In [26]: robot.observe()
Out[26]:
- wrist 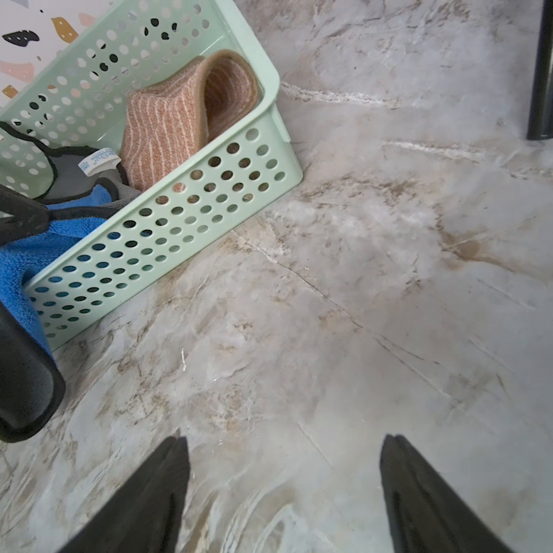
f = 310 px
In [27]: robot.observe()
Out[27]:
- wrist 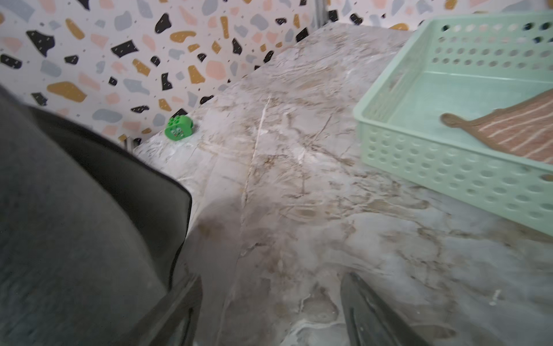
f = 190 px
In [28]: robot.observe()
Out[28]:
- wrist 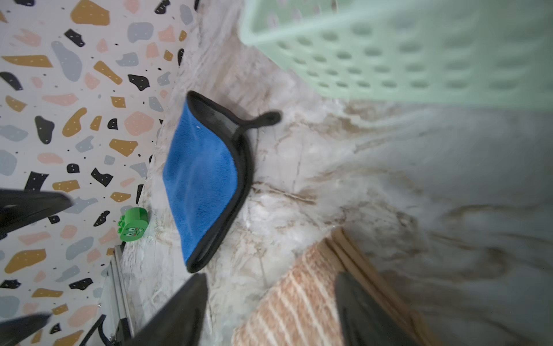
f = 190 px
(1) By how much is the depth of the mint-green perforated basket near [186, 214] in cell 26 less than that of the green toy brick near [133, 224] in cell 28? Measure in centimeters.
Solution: 14.3cm
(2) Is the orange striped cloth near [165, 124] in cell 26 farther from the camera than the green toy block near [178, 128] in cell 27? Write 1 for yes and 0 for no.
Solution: 0
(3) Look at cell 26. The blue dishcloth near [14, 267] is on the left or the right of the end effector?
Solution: Left
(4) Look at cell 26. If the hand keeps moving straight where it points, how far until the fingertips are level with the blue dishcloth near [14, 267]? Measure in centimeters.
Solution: 13.3cm
